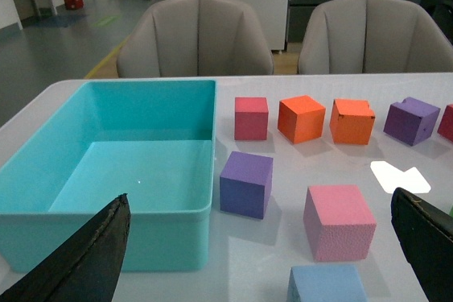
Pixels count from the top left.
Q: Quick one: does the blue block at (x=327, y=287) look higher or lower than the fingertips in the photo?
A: lower
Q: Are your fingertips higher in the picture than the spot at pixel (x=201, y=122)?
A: nope
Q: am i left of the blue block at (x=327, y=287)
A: yep
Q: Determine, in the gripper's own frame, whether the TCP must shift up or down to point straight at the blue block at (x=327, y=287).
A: down
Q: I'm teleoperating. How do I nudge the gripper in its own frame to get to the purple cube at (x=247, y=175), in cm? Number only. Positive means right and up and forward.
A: (2.2, -18.6, 23.7)
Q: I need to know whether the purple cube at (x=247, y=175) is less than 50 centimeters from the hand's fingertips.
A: yep
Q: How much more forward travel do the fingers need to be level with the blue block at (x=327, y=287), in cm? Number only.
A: 8.9
